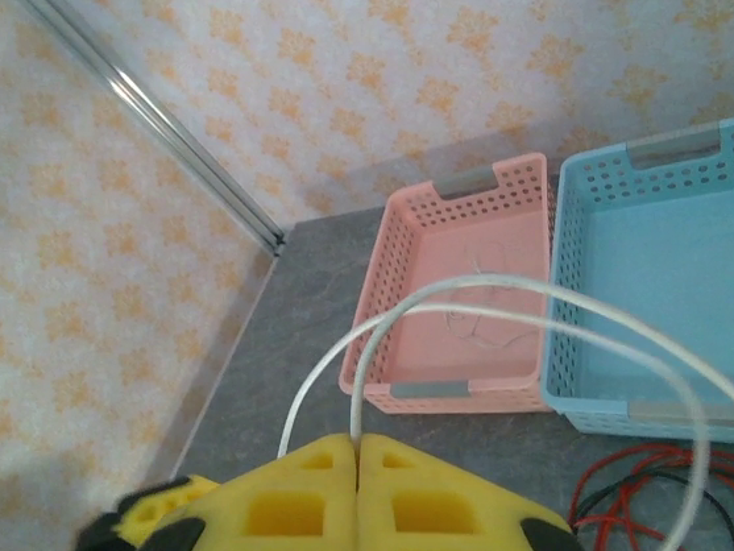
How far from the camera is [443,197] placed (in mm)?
669

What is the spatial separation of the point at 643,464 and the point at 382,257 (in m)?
0.350

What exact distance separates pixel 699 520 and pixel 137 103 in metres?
0.836

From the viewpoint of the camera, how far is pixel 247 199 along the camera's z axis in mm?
923

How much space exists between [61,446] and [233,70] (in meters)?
0.552

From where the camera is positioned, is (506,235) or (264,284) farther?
(264,284)

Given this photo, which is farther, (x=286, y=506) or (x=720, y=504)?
(x=720, y=504)

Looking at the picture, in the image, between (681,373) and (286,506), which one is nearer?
(286,506)

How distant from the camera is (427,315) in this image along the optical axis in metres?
0.636

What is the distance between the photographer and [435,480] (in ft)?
0.240

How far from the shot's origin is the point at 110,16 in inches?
27.09

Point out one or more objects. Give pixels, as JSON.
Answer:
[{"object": "white cable", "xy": [489, 301]}]

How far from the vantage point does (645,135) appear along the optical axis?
0.597m

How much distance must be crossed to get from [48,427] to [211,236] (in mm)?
379

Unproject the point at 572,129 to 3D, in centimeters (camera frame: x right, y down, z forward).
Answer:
(24.9, -17.6, 62.1)

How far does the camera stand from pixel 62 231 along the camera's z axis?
688mm

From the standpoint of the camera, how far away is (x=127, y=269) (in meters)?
0.759

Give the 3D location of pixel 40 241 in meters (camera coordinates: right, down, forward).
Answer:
(-0.428, -0.044, 0.663)
